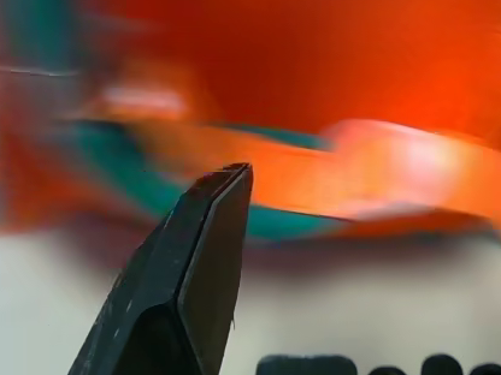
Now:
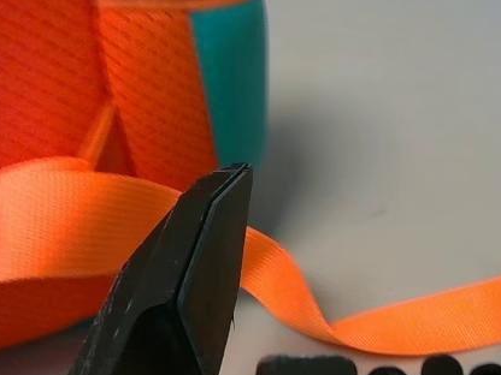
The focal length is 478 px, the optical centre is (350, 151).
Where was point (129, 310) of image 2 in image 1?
on the gripper
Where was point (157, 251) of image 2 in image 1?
on the gripper
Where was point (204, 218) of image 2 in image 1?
on the gripper
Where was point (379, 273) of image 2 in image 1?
out of view
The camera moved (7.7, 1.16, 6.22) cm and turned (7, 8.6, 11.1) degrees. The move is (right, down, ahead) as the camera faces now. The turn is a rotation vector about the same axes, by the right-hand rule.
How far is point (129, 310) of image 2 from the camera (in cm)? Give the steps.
Same point in image 1: it moves with the camera, so can't triangulate
Depth ~ 7.4 cm
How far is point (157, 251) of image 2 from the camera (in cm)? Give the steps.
Same point in image 1: it moves with the camera, so can't triangulate
Depth ~ 8.6 cm
